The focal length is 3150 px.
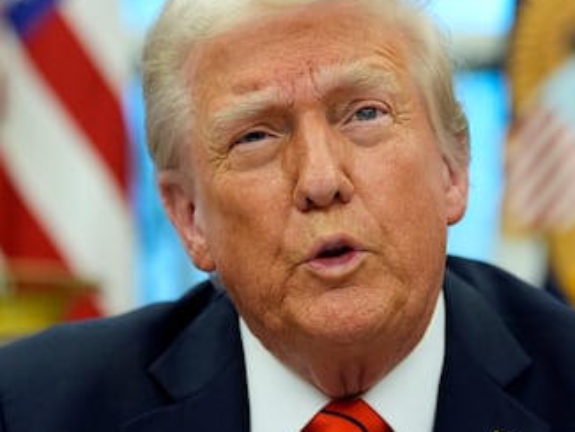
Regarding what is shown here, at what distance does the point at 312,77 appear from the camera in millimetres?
3389

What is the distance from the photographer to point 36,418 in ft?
11.9

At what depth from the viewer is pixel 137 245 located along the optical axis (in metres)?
8.56

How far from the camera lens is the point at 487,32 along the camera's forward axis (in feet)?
30.6

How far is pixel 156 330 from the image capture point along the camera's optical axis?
3.89m

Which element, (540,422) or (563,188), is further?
(563,188)

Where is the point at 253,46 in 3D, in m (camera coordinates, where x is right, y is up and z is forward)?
(-0.04, 0.18, 3.41)

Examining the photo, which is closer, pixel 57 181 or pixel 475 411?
pixel 475 411

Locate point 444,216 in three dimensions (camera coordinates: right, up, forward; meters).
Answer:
(0.18, 0.00, 3.57)

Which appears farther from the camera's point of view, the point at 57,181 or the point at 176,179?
the point at 57,181

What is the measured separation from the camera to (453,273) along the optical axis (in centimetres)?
413

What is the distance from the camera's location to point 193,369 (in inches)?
148

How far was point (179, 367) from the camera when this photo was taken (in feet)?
12.4

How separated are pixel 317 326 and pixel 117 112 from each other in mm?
5281

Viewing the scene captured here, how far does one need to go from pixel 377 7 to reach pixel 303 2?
117 millimetres

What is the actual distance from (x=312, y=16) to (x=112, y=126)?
517 cm

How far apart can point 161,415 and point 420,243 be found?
0.41m

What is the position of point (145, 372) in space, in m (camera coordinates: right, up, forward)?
(-0.17, -0.19, 3.75)

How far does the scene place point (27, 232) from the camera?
8543 millimetres

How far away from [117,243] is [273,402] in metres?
4.86

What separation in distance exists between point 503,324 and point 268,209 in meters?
0.58
